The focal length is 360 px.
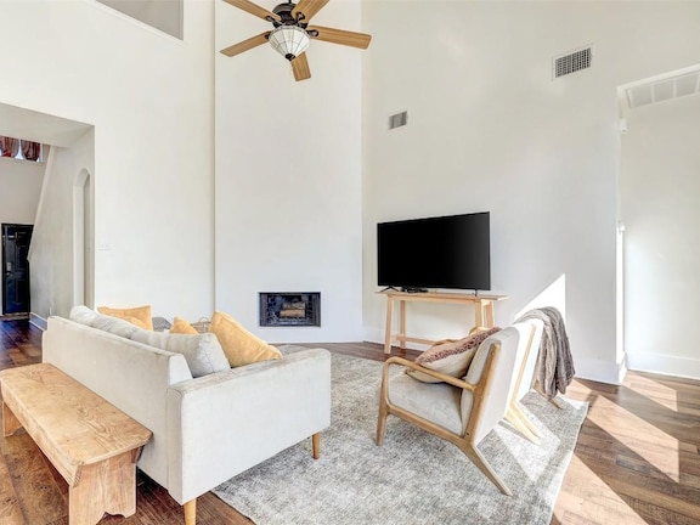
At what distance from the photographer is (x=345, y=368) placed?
3.91m

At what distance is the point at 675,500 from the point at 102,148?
597 cm

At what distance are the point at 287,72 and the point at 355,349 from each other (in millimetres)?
4130

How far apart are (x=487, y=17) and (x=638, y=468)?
459 centimetres

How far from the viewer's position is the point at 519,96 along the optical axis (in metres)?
4.03

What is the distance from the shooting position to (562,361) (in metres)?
2.63

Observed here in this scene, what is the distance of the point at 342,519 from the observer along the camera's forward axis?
63.9 inches

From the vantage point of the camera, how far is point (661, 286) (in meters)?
3.80

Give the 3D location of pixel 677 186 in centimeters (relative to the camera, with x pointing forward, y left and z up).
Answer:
(371, -336, 78)

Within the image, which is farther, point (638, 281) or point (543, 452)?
point (638, 281)

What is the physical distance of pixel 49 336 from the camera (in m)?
2.62

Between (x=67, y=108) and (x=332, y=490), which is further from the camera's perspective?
(x=67, y=108)

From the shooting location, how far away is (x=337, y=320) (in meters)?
5.32

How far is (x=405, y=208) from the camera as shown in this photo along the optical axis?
4960mm

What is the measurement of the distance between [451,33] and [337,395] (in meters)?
4.50

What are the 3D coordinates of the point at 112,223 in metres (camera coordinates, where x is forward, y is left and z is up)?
(4.51, 2.99, 0.50)

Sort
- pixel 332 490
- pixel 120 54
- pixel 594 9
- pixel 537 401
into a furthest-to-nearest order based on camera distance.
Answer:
pixel 120 54 → pixel 594 9 → pixel 537 401 → pixel 332 490

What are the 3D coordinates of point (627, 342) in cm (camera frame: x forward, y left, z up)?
(396, -305, -87)

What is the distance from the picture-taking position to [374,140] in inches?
209

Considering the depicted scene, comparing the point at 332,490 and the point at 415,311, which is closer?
the point at 332,490

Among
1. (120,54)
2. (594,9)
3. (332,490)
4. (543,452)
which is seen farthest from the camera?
(120,54)

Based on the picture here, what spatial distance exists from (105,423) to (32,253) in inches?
313

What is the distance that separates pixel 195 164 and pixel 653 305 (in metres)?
6.01
